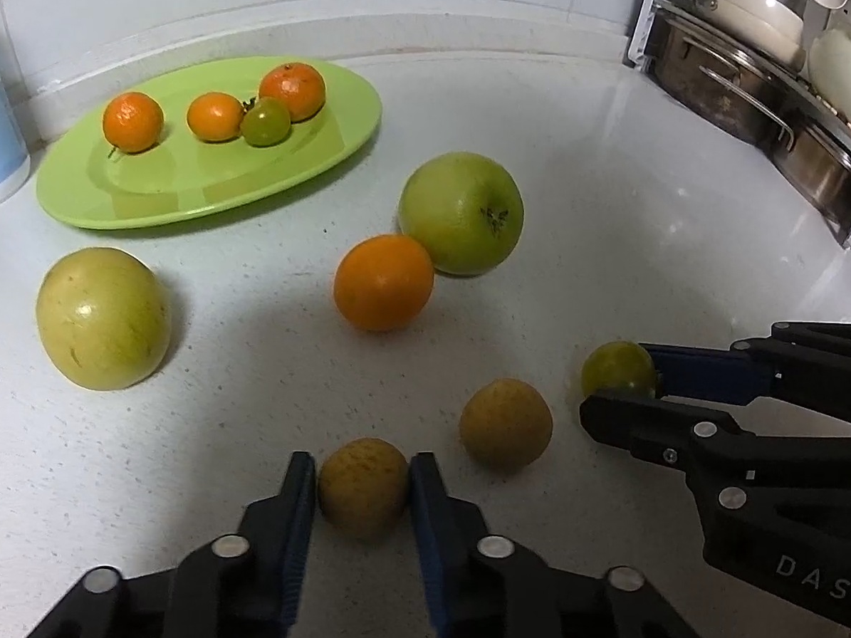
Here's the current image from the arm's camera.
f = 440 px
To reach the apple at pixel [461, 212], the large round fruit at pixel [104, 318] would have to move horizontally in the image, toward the right.
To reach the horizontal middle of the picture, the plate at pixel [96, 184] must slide right.
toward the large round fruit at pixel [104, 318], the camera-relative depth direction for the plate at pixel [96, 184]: closer
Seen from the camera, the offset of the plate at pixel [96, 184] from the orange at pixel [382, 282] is 16.0 centimeters left, 7.5 centimeters up and 6.3 centimeters forward.
